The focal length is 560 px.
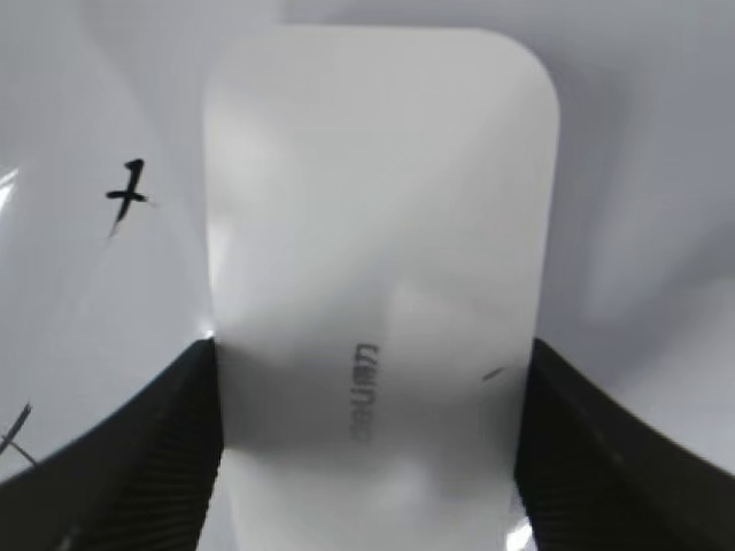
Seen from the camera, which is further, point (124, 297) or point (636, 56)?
point (124, 297)

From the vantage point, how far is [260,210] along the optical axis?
0.330ft

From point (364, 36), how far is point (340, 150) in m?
0.019

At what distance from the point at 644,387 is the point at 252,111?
109 millimetres

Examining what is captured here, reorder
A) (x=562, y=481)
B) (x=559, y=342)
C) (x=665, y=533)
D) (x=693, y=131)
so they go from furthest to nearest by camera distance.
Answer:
(x=559, y=342) → (x=693, y=131) → (x=562, y=481) → (x=665, y=533)

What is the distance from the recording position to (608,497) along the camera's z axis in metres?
0.077

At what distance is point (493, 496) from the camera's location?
0.113 meters

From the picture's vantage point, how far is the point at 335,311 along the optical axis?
103mm

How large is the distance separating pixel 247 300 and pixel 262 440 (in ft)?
0.099

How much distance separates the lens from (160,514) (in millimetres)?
84

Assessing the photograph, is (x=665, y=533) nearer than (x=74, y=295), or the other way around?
(x=665, y=533)

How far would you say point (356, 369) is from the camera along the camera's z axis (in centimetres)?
10.6

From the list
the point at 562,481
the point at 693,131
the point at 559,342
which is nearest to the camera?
the point at 562,481

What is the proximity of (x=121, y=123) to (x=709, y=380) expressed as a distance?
147 mm

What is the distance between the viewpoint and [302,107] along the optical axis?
9.5 cm

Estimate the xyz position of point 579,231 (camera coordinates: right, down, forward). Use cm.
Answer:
(4.6, -0.5, 12.3)

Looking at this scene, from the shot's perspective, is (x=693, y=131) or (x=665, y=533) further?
(x=693, y=131)

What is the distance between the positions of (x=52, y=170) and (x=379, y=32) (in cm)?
8.9

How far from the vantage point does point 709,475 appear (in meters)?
0.071

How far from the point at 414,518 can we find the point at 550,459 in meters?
0.034

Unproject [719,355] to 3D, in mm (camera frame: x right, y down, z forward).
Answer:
(79, 23, 129)

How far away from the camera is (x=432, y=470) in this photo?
0.111m

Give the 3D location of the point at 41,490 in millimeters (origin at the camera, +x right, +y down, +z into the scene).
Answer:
(-40, 29, 69)
